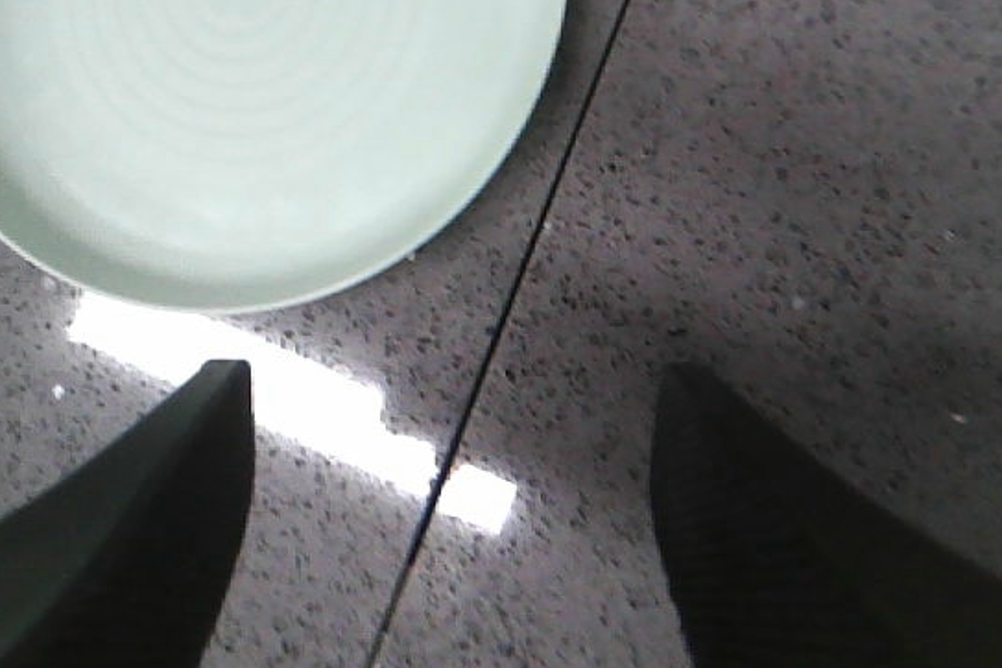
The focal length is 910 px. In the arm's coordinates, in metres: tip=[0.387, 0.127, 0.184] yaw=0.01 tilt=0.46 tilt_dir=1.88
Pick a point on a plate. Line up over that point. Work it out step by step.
Plate: pixel (226, 34)
Going straight down, the gripper lands at: (516, 348)
Error right in the image ≈ -0.084 m
Error up in the image ≈ 0.086 m
Image right, in the arm's axes = (cos(yaw), sin(yaw)) = (cos(0.01), sin(0.01)) = (1.000, 0.010)
Image up, in the arm's axes = (-sin(yaw), cos(yaw)) = (-0.010, 1.000)
Move = error right · image right + error up · image up = -0.084 · (1.000, 0.010) + 0.086 · (-0.010, 1.000) = (-0.085, 0.085) m
Target = tip + move = (0.387, 0.127) + (-0.085, 0.085) = (0.302, 0.212) m
Distance to move = √((-0.085)² + 0.085²) = 0.120 m
Lined up already (within 0.02 m)? 0.120 ≥ 0.02, so no
